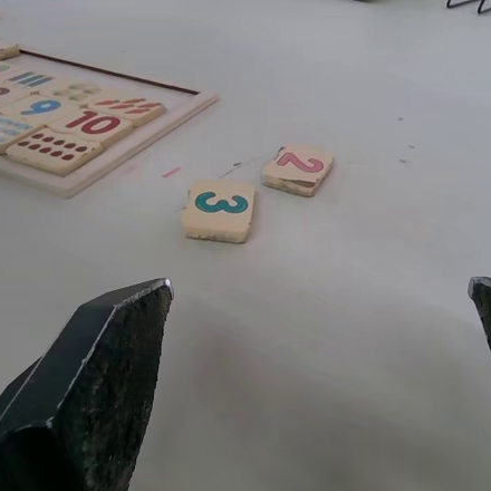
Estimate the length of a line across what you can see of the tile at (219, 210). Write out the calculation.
Physical size ≈ 2.6 cm
Endpoints: (185, 206), (252, 214)
Apparent size = √((252 - 185)² + (214 - 206)²) = 67 px
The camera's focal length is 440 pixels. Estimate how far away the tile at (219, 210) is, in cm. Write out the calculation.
Depth = focal length · physical size / apparent size = 440 · 2.6 / 67 = 17.1 cm
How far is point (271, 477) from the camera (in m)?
0.100
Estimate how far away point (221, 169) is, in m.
0.205
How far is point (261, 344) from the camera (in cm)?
12.9
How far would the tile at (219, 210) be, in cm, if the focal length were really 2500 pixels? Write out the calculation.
Depth = focal length · physical size / apparent size = 2500 · 2.6 / 67 = 97.0 cm
